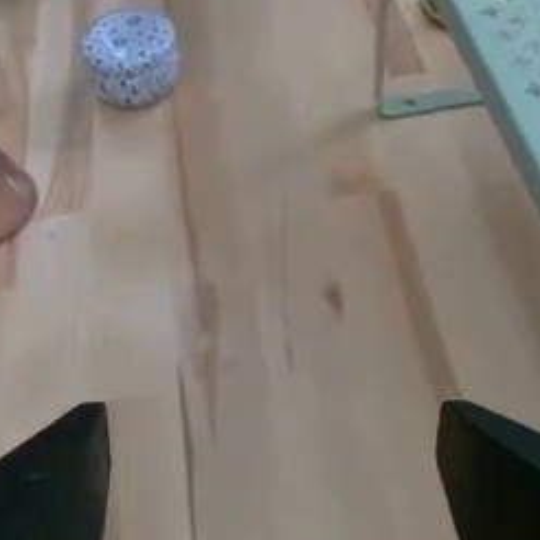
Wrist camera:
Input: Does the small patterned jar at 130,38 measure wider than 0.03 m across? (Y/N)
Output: Y.
